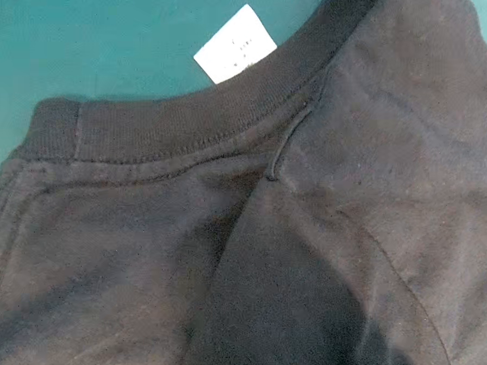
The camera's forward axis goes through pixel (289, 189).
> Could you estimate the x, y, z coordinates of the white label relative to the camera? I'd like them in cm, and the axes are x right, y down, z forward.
-1.8, -6.2, 14.7
